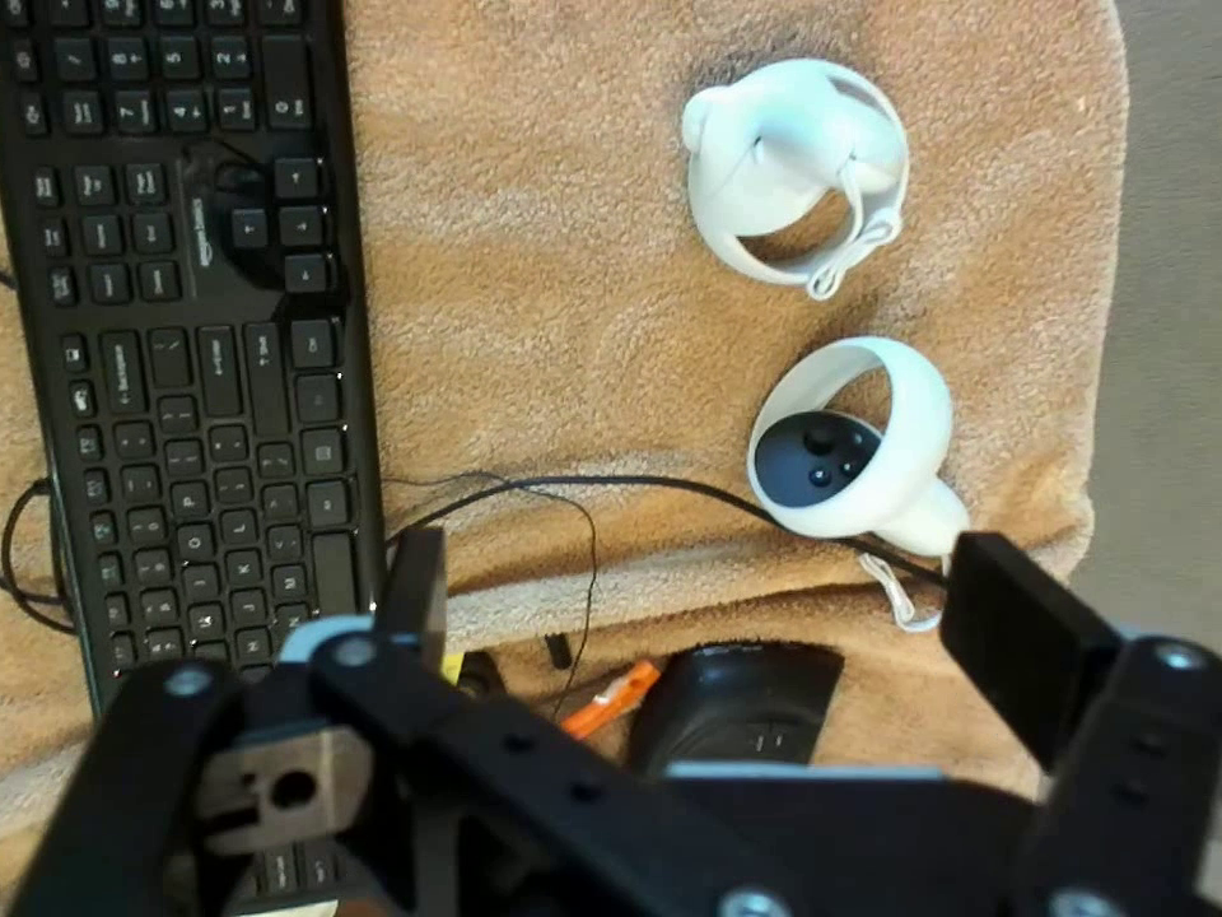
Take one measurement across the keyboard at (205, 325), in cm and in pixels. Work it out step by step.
True size ≈ 13.7 cm
Opposite edges: (30, 357), (364, 297)
Apparent size = √((364 − 30)² + (357 − 297)²) = 339 px
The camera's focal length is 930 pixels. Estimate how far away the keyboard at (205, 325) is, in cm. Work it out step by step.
Distance from the camera = focal length × true size / apparent size = 930 × 13.7 / 339 = 37.6 cm
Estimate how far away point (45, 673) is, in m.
0.46
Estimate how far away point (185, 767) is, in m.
0.09
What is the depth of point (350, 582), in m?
0.43
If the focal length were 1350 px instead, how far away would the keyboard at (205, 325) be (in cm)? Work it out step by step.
Distance from the camera = focal length × true size / apparent size = 1350 × 13.7 / 339 = 54.6 cm
